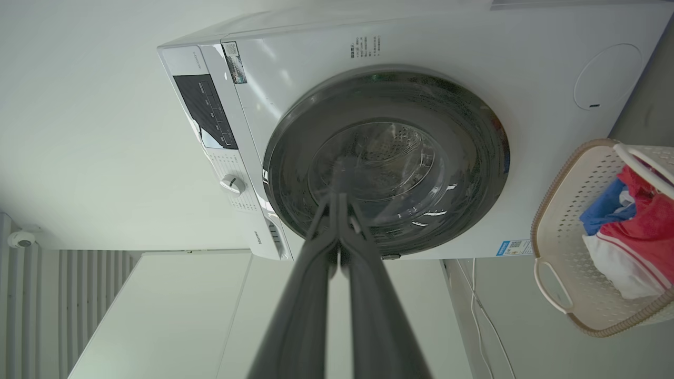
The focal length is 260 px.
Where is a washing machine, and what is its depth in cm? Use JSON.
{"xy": [419, 106], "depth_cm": 42.0}
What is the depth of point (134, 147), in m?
1.28
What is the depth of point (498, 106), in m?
0.45
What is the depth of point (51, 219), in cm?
170.1
